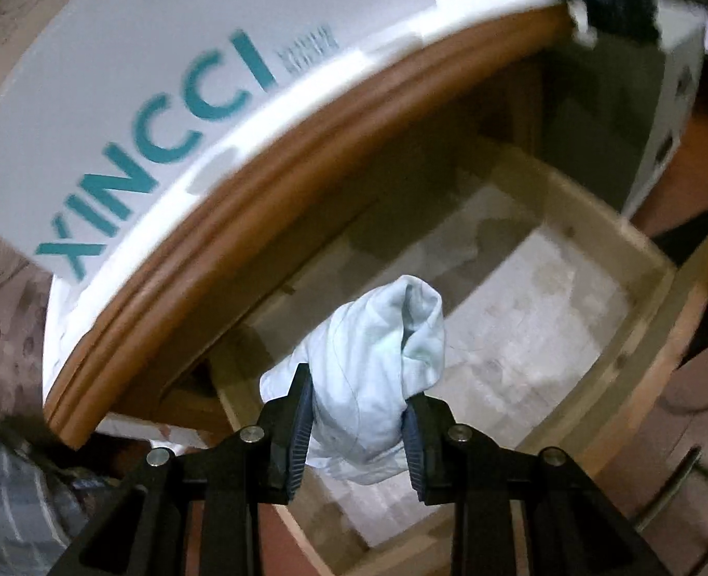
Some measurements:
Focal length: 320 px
Question: How far does the camera sit from the spot at (394,466)? Give it in inches. Leave out the unit.
Answer: 4

Question: Distance of the spot at (207,210) relative to the spot at (394,466)? Give it in inches. Leave out the unit.
Answer: 5

Question: depth check: the spot at (371,174) vs the spot at (207,210), which is farther
Answer: spot at (371,174)

